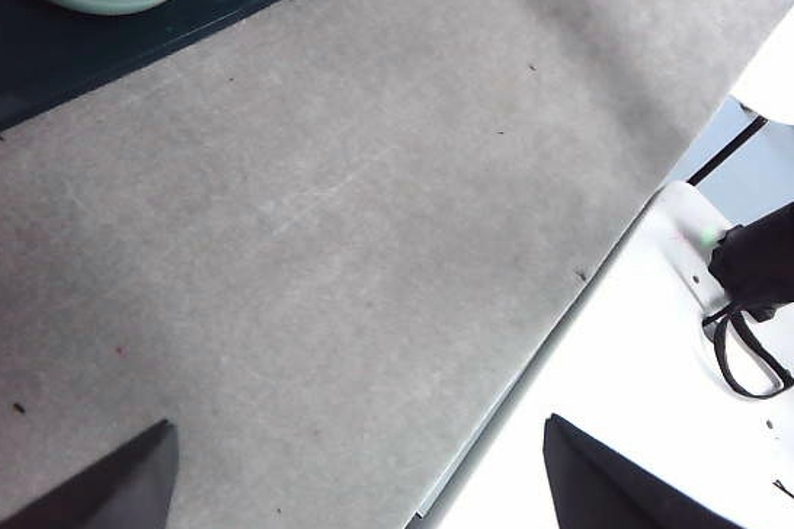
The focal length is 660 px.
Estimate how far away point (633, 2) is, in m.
0.568
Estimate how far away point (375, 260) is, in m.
0.357
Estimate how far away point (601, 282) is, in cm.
42.5
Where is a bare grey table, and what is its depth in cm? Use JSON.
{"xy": [323, 247], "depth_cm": 34.5}
